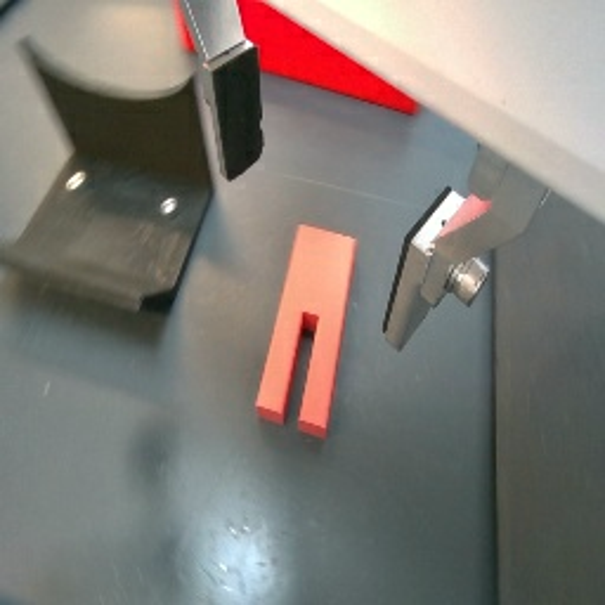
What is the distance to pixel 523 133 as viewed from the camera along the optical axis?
0.060 m

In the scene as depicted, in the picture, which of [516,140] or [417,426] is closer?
[516,140]

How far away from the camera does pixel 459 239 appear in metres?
0.098

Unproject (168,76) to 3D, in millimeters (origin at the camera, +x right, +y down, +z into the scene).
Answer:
(-119, -159, 343)

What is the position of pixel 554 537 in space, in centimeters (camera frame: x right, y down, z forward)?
(11.7, 8.0, 16.6)

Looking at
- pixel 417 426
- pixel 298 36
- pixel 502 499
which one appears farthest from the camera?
pixel 298 36

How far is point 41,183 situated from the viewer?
0.947 ft

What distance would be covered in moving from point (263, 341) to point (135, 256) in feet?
0.328

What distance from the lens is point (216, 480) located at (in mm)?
201

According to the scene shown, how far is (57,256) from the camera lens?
0.251 m

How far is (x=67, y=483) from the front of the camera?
200 mm

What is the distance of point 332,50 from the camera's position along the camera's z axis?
0.310 metres

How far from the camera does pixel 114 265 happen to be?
0.813 ft

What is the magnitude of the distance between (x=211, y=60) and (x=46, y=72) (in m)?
0.172

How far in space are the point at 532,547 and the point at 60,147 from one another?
1.252ft

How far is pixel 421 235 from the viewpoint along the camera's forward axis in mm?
109

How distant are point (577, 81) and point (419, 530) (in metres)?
0.180

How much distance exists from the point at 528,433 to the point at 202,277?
20.6 centimetres

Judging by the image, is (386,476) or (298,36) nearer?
(386,476)

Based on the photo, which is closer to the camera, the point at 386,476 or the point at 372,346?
the point at 386,476

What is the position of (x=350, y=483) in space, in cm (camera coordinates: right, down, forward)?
(3.0, 7.4, 20.1)

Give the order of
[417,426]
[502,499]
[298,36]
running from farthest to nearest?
[298,36]
[417,426]
[502,499]

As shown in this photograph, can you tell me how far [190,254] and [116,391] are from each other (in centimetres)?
8.4
